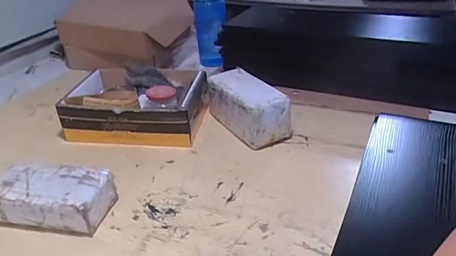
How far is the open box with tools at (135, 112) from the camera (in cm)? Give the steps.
Edges: (56, 103), (206, 109)
Actual span ≈ 37.0 cm
Span in pixels = √((206 - 56)² + (109 - 103)²) = 150 px
Focal length ≈ 380 px
Distance from the camera = focal length · actual span / span in pixels = 380 · 37.0 / 150 = 93.7 cm
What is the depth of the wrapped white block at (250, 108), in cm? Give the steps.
Edges: (210, 76), (288, 138)
Actual span ≈ 23.5 cm
Span in pixels = √((288 - 210)² + (138 - 76)²) = 100 px
Distance from the camera = focal length · actual span / span in pixels = 380 · 23.5 / 100 = 89.3 cm
